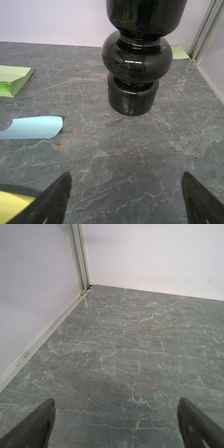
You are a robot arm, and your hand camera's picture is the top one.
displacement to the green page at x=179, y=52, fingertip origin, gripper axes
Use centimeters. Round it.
17 to the right, 6 up and 37 forward
